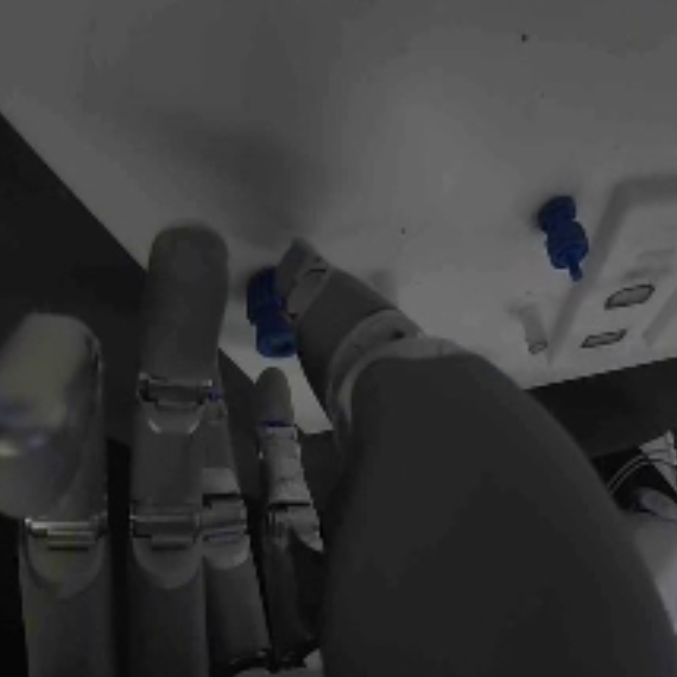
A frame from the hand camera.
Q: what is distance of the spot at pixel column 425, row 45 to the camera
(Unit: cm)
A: about 8.7 centimeters
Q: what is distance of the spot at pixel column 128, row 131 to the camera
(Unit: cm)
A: about 9.2 centimeters
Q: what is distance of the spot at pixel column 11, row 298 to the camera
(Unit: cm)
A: about 13.3 centimeters
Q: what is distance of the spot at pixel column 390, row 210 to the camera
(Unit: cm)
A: about 12.8 centimeters
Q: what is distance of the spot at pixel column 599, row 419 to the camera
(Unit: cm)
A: about 36.9 centimeters
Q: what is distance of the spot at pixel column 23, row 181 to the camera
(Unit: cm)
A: about 9.8 centimeters
